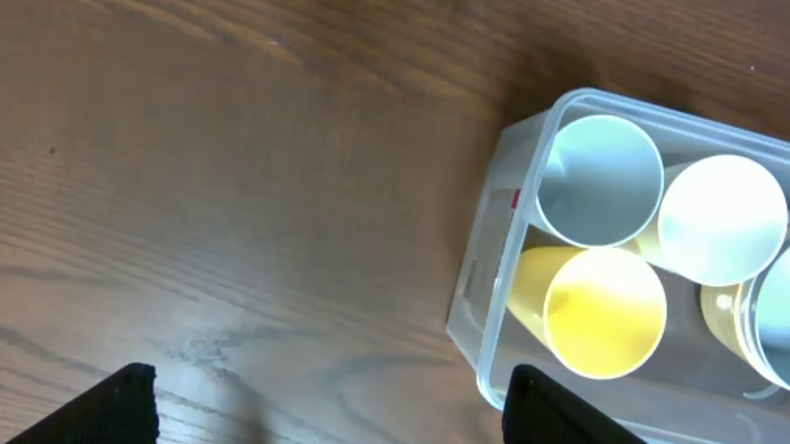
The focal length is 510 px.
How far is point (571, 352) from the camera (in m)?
0.30
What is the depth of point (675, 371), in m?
0.39
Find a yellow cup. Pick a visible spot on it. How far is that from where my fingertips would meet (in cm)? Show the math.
Where the fingertips would meet: pixel (318, 391), depth ≈ 9.5 cm
Yellow cup: pixel (588, 295), depth ≈ 32.1 cm
Forward = object depth - fingertip depth = 32.1 - 9.5 = 22.6 cm
Right of the fingertips ≈ 17.0 cm
Down from the fingertips ≈ 1.9 cm
Distance = sqrt(forward^2 + right^2 + down^2) = sqrt(22.6^2 + 17.0^2 + 1.9^2) = 28.3 cm
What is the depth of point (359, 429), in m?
0.38
